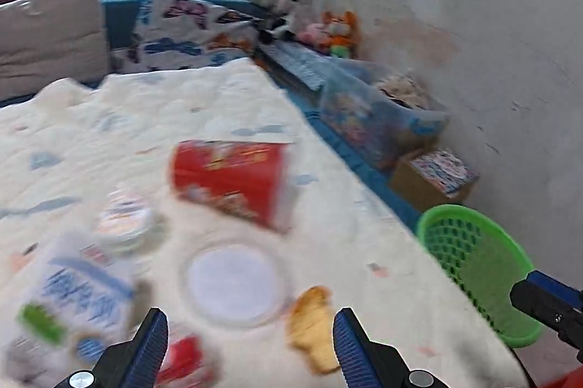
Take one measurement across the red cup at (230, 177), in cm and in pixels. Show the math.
Physical size: about 6.9 cm
Edges: (229, 213), (232, 141)
Size in pixels = sqrt((232 - 229)^2 + (213 - 141)^2) = 72 px
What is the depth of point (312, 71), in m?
1.303
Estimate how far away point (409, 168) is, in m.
0.920
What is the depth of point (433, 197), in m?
0.886
